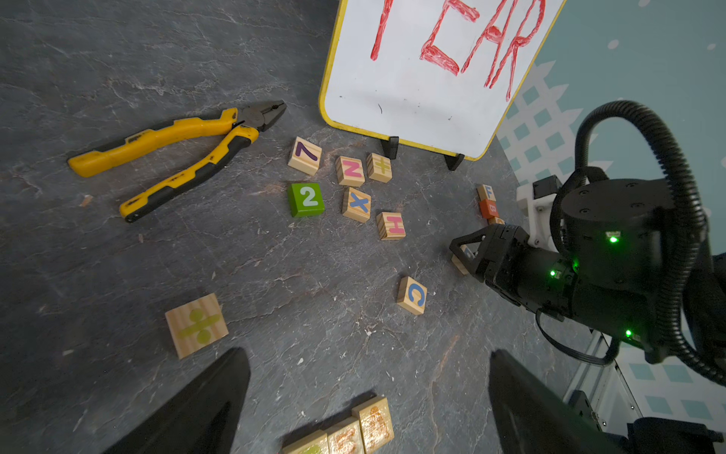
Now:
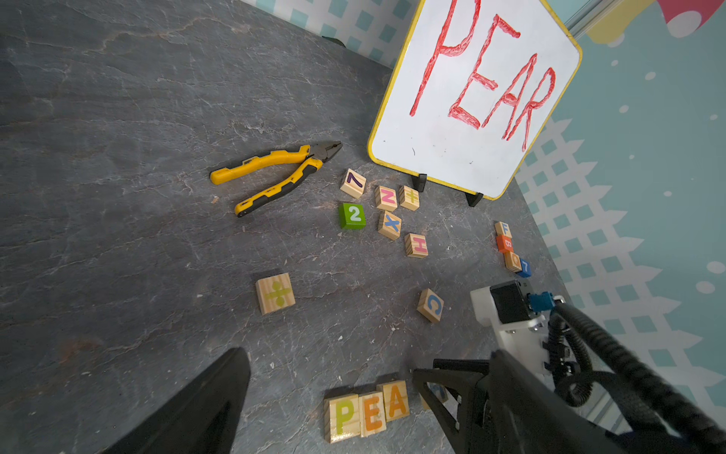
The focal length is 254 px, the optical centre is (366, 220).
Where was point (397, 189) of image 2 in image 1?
[364, 158]
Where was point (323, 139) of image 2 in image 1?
[259, 99]
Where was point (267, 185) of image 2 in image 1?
[176, 170]
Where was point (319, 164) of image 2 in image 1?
[253, 133]
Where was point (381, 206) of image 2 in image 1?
[345, 181]
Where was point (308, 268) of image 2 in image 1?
[249, 278]
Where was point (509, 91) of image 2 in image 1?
[493, 23]
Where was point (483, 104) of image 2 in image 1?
[463, 41]
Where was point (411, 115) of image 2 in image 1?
[372, 58]
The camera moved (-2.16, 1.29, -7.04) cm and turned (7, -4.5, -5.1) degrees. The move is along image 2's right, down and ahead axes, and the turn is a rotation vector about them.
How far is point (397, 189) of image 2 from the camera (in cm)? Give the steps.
Match in image 1: (364, 158)
Lens distortion: small
Corrected for the turn = (364, 158) rotated by (-7, 4.5, 5.1) degrees = (388, 191)
Parallax in x = 388 - 397 = -9 px, too small to triangulate
Depth ~ 41.8 cm
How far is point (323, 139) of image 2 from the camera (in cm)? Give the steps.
Match in image 1: (259, 99)
Lens distortion: small, but non-square pixels can throw off triangulation
Depth ~ 37.3 cm
